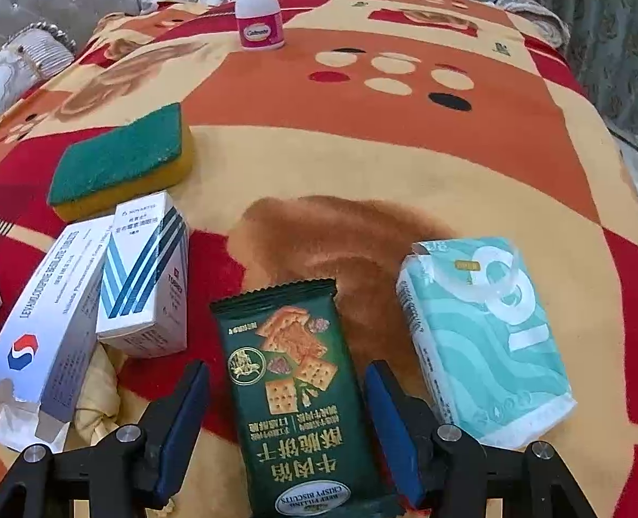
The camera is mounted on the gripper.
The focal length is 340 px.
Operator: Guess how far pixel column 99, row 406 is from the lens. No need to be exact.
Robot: Approximately 99 mm.
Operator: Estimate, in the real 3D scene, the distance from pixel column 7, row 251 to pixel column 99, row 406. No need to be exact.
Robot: Approximately 174 mm.
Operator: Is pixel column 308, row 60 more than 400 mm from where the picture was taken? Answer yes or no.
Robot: No.
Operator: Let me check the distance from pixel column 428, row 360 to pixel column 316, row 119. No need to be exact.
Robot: They're about 176 mm apart.
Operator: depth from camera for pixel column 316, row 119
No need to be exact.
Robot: Pixel column 316, row 119 sits about 217 mm away.
